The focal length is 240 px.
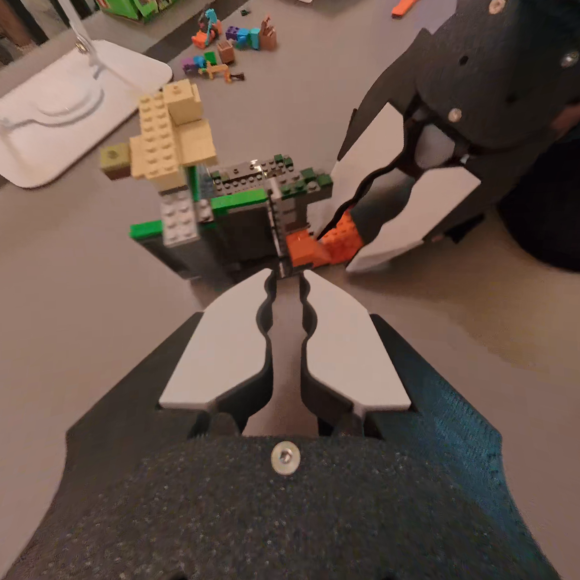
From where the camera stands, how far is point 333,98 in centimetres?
27.9

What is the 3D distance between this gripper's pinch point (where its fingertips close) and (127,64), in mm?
393

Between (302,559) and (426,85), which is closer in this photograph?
(302,559)

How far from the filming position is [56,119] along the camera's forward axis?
0.278 metres

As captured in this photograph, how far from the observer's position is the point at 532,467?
5.96 inches

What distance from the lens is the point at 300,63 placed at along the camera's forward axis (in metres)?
0.304

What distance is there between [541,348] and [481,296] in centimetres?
5.1

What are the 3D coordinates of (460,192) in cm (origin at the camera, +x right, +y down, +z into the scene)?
(9.8, -5.6, 13.9)

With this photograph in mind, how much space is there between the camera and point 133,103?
288mm

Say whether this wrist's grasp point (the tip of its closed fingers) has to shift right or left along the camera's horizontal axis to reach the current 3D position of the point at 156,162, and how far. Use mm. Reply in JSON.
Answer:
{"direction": "left", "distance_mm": 68}

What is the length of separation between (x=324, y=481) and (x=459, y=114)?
6.82 inches

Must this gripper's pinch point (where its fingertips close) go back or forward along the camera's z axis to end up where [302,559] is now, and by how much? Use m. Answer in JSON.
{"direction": "back", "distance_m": 0.106}

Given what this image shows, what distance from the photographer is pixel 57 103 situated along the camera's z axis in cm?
28.2

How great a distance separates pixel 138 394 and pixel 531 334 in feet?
0.806

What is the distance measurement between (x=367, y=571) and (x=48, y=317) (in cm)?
27.1

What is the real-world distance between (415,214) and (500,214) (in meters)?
0.125

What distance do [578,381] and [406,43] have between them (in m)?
0.403

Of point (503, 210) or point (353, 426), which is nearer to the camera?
point (353, 426)

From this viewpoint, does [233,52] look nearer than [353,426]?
No

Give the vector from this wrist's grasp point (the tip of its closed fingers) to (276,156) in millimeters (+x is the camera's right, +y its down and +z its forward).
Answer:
(-12, -117, 87)

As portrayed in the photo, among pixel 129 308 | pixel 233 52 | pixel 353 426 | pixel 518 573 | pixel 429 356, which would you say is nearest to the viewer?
pixel 518 573

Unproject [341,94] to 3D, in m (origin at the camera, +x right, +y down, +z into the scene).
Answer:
(0.059, -0.225, 0.280)

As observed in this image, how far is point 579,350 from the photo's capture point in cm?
17.3

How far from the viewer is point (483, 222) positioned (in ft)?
0.696

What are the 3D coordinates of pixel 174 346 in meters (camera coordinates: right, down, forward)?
(-0.037, 0.018, 0.079)

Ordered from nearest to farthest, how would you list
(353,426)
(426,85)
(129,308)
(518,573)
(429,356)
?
(518,573), (353,426), (426,85), (429,356), (129,308)

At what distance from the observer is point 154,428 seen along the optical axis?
5.7 cm
